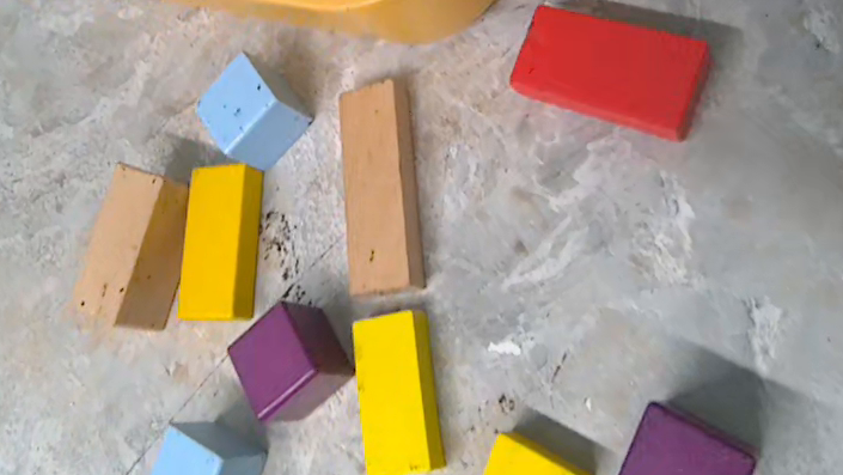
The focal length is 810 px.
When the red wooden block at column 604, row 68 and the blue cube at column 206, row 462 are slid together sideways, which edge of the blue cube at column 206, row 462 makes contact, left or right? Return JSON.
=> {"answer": "right"}
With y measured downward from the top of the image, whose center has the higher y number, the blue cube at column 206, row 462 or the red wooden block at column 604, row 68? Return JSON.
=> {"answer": "the blue cube"}
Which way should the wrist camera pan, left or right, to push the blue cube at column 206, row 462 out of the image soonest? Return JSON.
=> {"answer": "right"}
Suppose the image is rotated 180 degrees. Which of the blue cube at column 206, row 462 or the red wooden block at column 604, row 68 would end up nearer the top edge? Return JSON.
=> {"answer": "the blue cube"}
